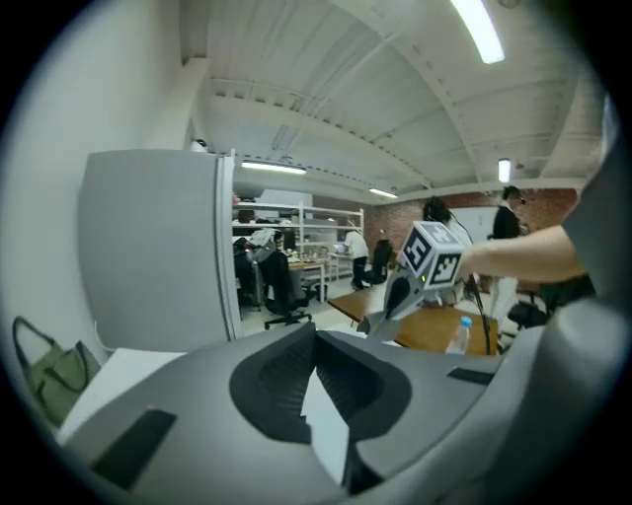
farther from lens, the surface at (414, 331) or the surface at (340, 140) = the surface at (340, 140)
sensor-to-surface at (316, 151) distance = 10.7 ft
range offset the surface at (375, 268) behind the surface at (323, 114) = 3.6 ft
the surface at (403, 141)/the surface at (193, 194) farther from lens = the surface at (403, 141)
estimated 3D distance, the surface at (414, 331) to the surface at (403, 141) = 12.2 ft
